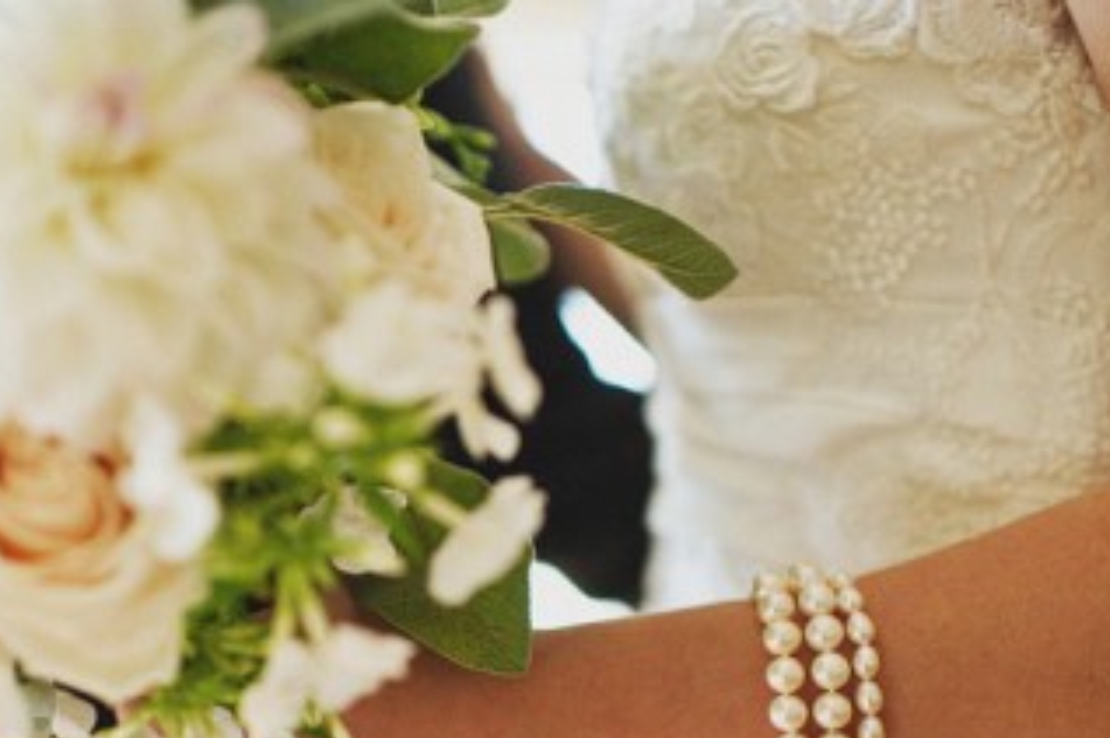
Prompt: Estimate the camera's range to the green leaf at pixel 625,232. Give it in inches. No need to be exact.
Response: I'd say 25 inches.

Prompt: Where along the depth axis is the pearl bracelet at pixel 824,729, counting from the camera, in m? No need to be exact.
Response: 0.63 metres from the camera.

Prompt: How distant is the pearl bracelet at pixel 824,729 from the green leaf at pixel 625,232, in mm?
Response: 120 millimetres

